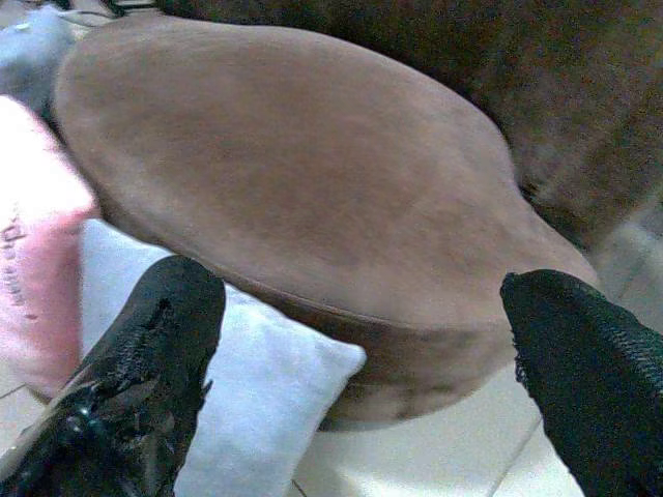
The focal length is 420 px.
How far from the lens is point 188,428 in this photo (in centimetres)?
7.5

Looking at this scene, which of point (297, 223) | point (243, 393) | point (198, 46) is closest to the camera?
point (243, 393)

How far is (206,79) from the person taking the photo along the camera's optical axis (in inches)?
18.80

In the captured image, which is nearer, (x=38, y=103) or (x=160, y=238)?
(x=160, y=238)

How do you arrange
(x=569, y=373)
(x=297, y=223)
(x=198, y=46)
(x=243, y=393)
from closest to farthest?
(x=569, y=373) < (x=243, y=393) < (x=297, y=223) < (x=198, y=46)

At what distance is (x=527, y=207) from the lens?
0.452 m

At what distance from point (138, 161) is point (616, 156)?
44.6 centimetres

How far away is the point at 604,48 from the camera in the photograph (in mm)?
403

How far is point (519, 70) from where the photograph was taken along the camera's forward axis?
1.745ft

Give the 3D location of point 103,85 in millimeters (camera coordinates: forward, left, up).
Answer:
(474, 258, 181)

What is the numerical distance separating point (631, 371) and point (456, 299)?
311 mm

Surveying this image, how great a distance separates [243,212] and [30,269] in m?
0.232

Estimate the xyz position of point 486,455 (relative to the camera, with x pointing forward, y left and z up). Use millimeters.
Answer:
(617, -231, -311)

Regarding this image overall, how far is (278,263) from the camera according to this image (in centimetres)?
35.5

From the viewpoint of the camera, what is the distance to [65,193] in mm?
398

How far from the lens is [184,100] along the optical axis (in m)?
0.450

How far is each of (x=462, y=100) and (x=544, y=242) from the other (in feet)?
0.924

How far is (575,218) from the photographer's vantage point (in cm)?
42.2

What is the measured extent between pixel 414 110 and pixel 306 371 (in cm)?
36.7

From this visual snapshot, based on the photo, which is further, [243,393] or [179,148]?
[179,148]

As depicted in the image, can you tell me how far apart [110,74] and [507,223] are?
1.554 ft

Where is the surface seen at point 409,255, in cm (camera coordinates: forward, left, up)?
(37.0, -7.0, -0.9)

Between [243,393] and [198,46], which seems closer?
[243,393]
